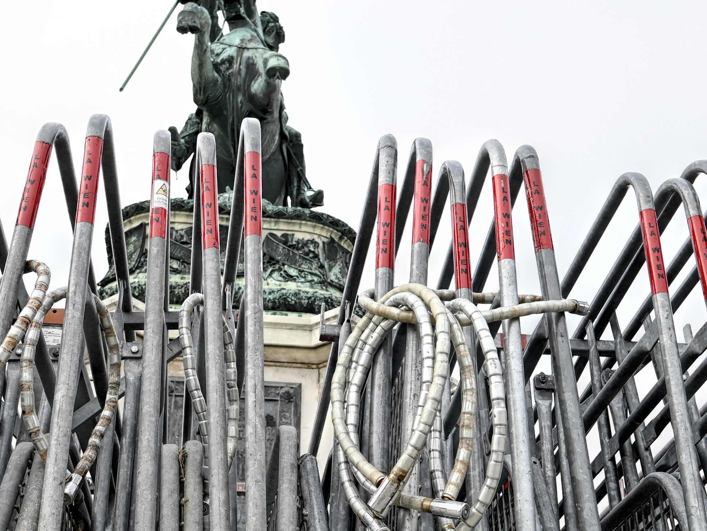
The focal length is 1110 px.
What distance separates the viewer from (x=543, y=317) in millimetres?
5808

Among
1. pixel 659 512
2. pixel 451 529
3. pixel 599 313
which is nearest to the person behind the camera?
pixel 451 529

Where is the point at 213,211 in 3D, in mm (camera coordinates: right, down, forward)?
(-608, -236, 4797)

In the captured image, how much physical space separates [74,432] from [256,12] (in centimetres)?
870

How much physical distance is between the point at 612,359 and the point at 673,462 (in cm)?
107

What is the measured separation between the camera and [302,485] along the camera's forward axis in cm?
476

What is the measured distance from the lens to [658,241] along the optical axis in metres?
4.97

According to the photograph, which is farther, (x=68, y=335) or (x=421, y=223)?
(x=421, y=223)

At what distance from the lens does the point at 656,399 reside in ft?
18.5

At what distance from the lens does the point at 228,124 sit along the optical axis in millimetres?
12271

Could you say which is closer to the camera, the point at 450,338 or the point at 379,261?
the point at 450,338

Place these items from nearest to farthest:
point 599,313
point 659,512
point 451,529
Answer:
1. point 451,529
2. point 659,512
3. point 599,313

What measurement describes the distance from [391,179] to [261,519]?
2.01 metres

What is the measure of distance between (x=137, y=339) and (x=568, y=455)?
9.30 feet

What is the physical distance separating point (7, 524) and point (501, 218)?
2458mm

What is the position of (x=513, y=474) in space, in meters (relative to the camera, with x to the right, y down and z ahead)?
(0.56, 0.73, 3.92)

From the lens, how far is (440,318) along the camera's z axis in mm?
4201

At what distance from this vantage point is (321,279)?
10309 millimetres

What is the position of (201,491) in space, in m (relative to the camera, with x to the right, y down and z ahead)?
(-0.57, 0.85, 4.16)

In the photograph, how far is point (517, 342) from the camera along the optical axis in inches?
175

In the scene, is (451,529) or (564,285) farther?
(564,285)

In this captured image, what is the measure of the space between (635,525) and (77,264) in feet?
8.98

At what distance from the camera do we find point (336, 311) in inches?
310
